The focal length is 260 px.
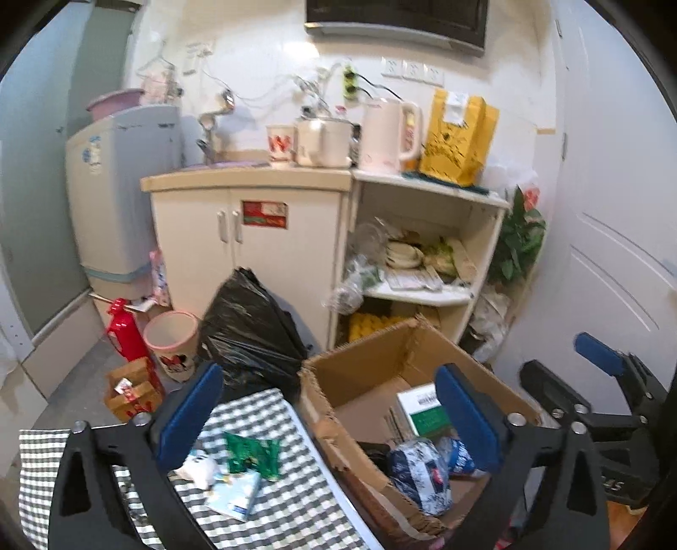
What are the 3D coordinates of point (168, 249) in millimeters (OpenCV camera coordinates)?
(-600, -152, 841)

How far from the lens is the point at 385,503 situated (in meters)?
0.21

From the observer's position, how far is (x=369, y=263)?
0.83m

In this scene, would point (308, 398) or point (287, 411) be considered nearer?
point (308, 398)

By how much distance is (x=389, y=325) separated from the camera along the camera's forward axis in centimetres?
110.8

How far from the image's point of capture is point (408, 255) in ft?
3.09

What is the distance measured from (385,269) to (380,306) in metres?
0.31

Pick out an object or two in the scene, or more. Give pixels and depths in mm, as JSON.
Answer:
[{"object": "green wrapper", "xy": [254, 455], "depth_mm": 271}, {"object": "pale blue packet", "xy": [235, 495], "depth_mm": 225}, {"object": "checked cloth", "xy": [296, 508], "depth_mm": 233}]

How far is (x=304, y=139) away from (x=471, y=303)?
2.528 feet

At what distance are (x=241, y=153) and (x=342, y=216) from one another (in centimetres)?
66.8

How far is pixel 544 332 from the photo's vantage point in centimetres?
73.7

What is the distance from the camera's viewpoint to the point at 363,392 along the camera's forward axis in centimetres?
44.5

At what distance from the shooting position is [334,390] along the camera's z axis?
38.7 cm

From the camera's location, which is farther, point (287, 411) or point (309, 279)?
point (309, 279)

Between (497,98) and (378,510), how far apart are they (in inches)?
52.93

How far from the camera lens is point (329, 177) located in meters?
0.63

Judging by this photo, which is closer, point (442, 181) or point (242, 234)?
point (442, 181)

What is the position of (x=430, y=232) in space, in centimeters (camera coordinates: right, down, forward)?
(44.6, -25.2, 106.0)
